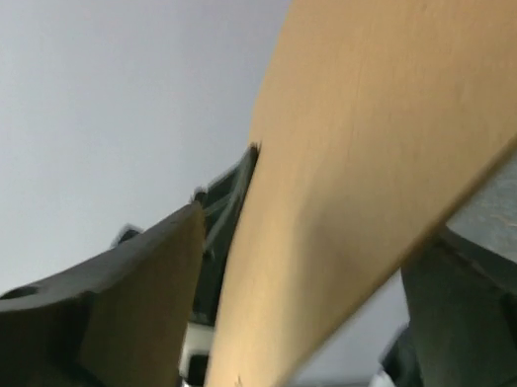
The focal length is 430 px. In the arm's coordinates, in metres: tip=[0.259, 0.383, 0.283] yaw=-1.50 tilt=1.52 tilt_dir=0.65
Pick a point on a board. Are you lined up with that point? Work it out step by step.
Board: pixel (454, 24)
Where the gripper would land if it went straight down: (313, 212)
Gap right in the picture ≈ 0.055 m
Gap up in the picture ≈ 0.045 m
Picture right, in the arm's axes = (cos(yaw), sin(yaw)) = (cos(-1.50), sin(-1.50)) = (0.071, -0.997)
Picture up, in the arm's axes = (-sin(yaw), cos(yaw)) = (0.997, 0.071)
Move = gap right × picture right + gap up × picture up = 0.055 × (0.071, -0.997) + 0.045 × (0.997, 0.071) = (0.049, -0.052) m
New position = tip + move = (0.259, 0.383) + (0.049, -0.052) = (0.308, 0.331) m
Length of the move = √(0.049² + (-0.052)²) = 0.071 m
Lined up (within 0.02 m)? 0.071 ≥ 0.02, so no
